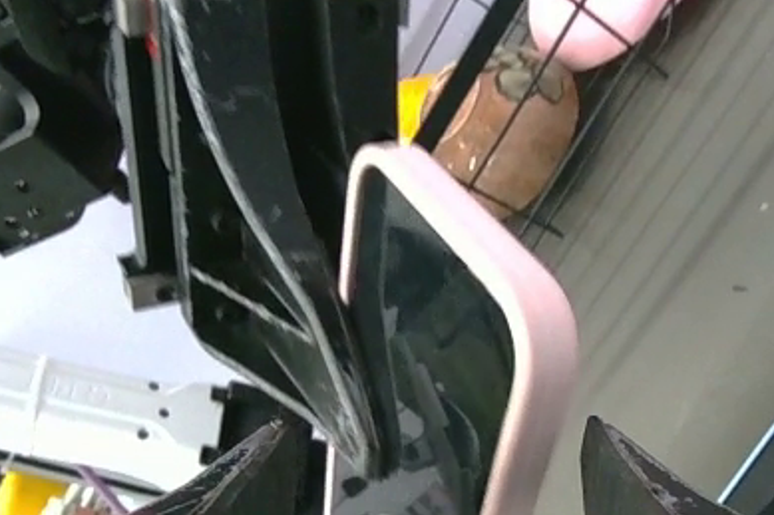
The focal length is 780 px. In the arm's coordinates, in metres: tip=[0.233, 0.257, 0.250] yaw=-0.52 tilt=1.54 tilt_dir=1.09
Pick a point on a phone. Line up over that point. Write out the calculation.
Phone: pixel (442, 390)
Going straight down, the gripper lands at: (456, 447)
Offset right in the picture ≈ 0.001 m
Offset up in the picture ≈ 0.011 m
Picture right, in the arm's axes = (cos(yaw), sin(yaw)) = (cos(-0.52), sin(-0.52)) = (0.868, -0.497)
Picture up, in the arm's axes = (-sin(yaw), cos(yaw)) = (0.497, 0.868)
Move = offset right × picture right + offset up × picture up = 0.001 × (0.868, -0.497) + 0.011 × (0.497, 0.868) = (0.006, 0.009) m
Target = tip + move = (0.233, 0.257) + (0.006, 0.009) = (0.239, 0.266) m
Length of the move = √(0.006² + 0.009²) = 0.011 m
Lined up to begin with (within 0.02 m)? 0.011 < 0.02, so yes
